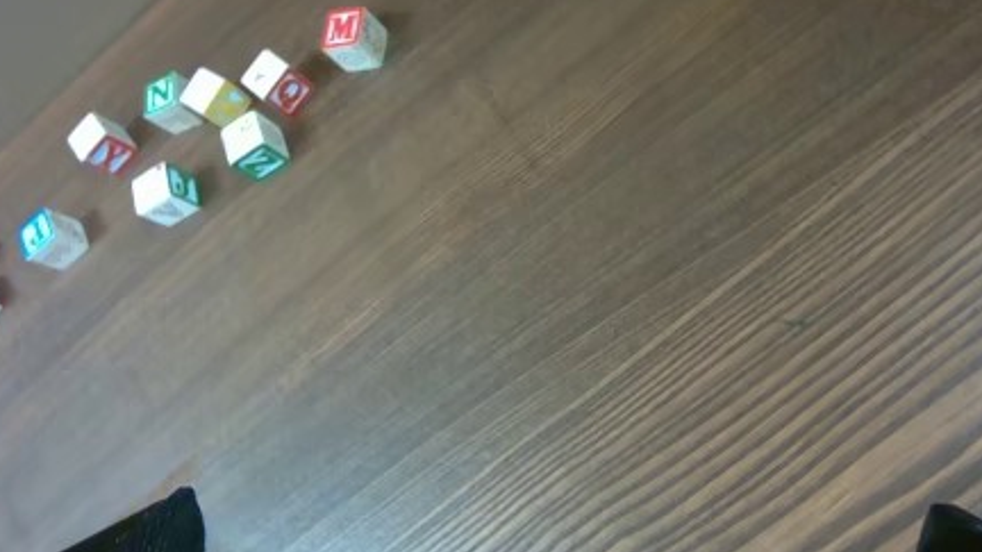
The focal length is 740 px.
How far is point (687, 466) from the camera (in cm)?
36.8
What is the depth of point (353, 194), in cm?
49.1
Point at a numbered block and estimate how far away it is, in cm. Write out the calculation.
Pixel: (355, 35)
Endpoints: (321, 39), (387, 39)
Apparent span = 387 - 321 = 66 px
Physical span ≈ 4.4 cm
Depth = focal length * physical span / apparent span = 740 * 4.4 / 66 = 49.3 cm
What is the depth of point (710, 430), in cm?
37.0
